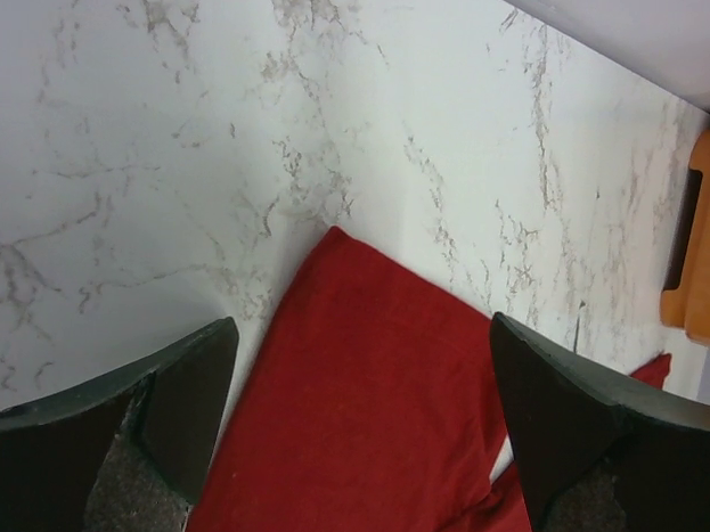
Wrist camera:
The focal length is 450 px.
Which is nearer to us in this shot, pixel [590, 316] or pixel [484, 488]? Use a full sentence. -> Depth-wise, of pixel [590, 316] and pixel [484, 488], the nearer is pixel [484, 488].
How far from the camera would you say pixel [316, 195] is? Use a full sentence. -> From where the picture was taken, pixel [316, 195] is about 16.7 centimeters away.
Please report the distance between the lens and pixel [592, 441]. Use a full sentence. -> The image puts pixel [592, 441] at a depth of 8.0 centimeters.
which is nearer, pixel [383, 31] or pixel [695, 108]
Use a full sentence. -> Of pixel [695, 108] and pixel [383, 31], the one nearer the lens is pixel [383, 31].
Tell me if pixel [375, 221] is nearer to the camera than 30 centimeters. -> yep
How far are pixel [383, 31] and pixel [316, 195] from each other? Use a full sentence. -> Measured in 3D, the distance from pixel [383, 31] to pixel [316, 195] is 7.0 centimeters.
